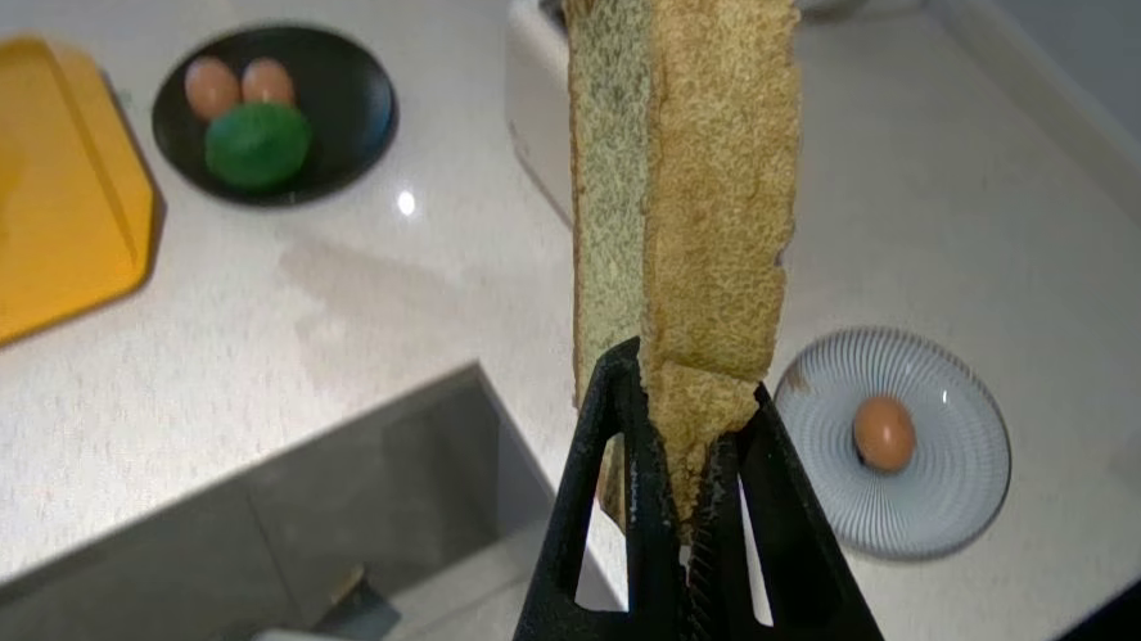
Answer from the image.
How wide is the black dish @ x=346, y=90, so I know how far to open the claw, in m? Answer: 0.206
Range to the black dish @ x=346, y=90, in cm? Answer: 74.0
